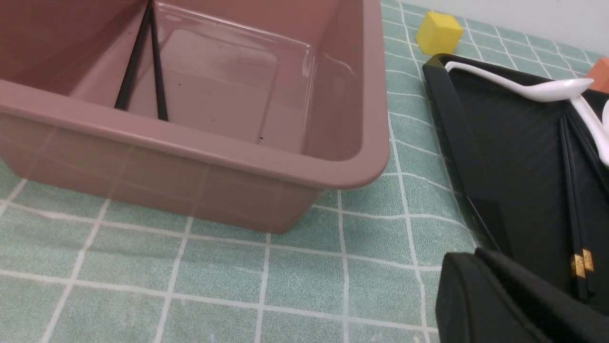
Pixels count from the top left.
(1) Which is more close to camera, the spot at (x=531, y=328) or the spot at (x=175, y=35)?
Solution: The spot at (x=531, y=328).
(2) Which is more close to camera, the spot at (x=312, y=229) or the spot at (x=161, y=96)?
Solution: The spot at (x=312, y=229).
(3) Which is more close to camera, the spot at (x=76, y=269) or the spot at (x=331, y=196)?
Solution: The spot at (x=76, y=269).
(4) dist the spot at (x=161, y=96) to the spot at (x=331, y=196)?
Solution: Around 0.152 m.
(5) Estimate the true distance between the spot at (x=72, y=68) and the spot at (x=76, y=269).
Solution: Around 0.166 m.
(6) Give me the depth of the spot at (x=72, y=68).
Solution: Around 0.313 m.
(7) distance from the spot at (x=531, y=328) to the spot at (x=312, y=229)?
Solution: Around 0.194 m.
